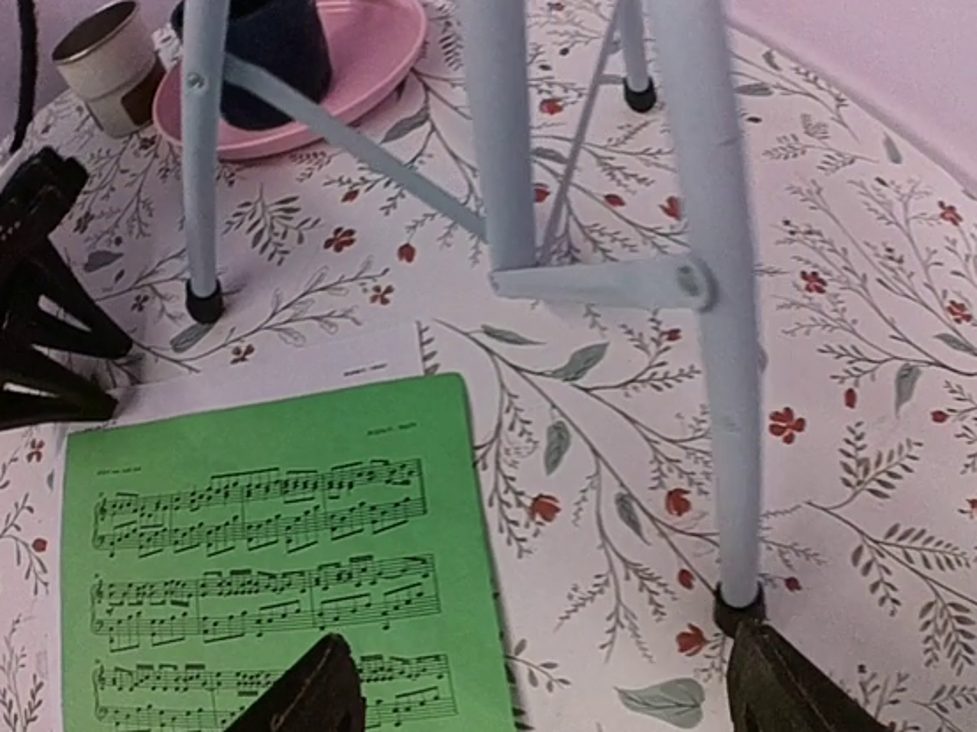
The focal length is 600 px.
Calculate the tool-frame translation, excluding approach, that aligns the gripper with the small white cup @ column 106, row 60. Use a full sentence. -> The gripper should go 296 millimetres to the left and 141 millimetres up.
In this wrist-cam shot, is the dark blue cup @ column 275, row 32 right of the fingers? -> nope
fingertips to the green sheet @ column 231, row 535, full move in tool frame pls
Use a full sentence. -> The gripper should go 132 millimetres to the left, 78 millimetres down and 111 millimetres forward.
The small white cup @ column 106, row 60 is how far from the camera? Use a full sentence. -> The camera is 303 millimetres from the small white cup @ column 106, row 60.
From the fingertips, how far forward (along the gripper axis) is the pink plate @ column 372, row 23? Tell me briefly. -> About 389 millimetres along the axis.
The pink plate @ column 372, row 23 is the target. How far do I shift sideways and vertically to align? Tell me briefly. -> Jog 121 millimetres to the left and 145 millimetres up.
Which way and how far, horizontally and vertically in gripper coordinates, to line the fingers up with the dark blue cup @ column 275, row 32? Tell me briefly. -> You'd move 149 millimetres to the left and 132 millimetres up.
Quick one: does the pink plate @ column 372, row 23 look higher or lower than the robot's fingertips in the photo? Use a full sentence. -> In the photo, the pink plate @ column 372, row 23 appears higher than the robot's fingertips.
